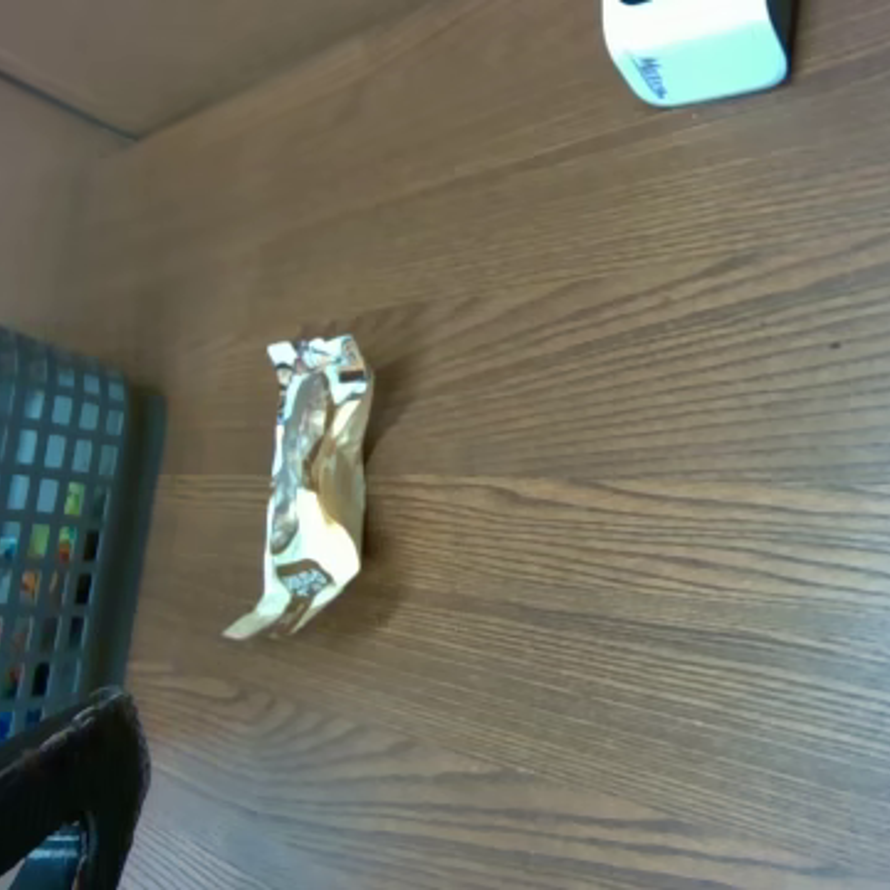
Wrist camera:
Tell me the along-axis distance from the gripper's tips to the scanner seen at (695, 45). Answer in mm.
380 millimeters
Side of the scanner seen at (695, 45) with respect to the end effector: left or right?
Right
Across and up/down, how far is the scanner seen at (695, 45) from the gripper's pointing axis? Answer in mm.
83 millimeters to the right and 86 millimeters up
